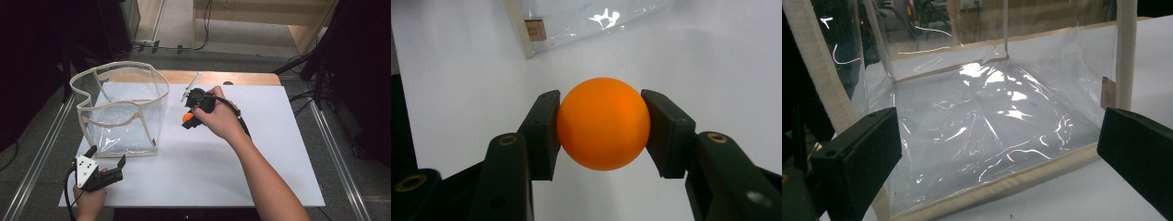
Measured from the camera, point x=448, y=26 sits behind point x=546, y=153 by 17.8 cm.
The orange ball near x=602, y=123 appears at a camera distance of 8.3 cm.
The photo places point x=644, y=193 at a depth of 21.7 cm.
From the lens, the bag near x=566, y=21 is about 24.7 cm away.
The extra depth of point x=637, y=69 over point x=622, y=88 is 14.3 cm.
The photo places point x=493, y=59 at a depth of 24.6 cm.
